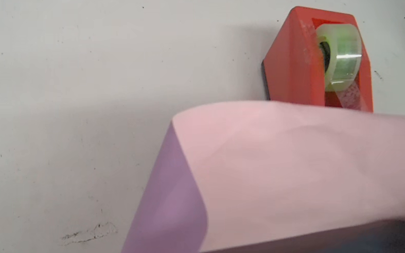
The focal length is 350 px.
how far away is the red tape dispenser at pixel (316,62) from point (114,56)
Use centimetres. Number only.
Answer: 18.2
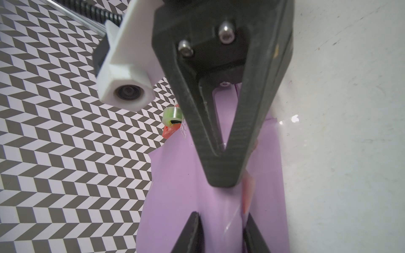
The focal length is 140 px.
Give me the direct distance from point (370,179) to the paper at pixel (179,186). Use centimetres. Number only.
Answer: 15.6
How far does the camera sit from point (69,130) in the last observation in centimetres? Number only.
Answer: 37.3
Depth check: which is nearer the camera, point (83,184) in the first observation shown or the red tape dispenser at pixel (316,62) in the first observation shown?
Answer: point (83,184) in the first observation shown
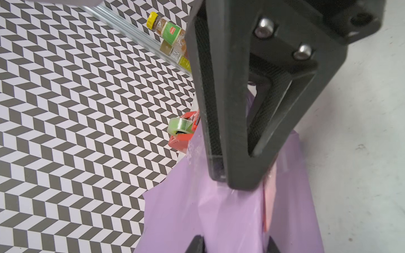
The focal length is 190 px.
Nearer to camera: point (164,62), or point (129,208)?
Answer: point (129,208)
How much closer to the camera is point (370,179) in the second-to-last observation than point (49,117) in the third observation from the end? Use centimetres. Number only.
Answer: 19.0
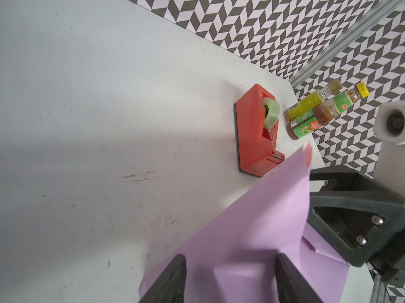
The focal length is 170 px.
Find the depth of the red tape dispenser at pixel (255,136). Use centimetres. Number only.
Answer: 29.3
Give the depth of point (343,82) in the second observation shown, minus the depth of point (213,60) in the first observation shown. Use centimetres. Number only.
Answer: -26.8
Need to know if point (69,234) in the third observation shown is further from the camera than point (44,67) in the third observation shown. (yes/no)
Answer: no
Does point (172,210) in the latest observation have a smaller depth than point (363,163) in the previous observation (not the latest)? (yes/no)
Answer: no
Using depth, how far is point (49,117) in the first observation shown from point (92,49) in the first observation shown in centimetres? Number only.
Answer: 9.4
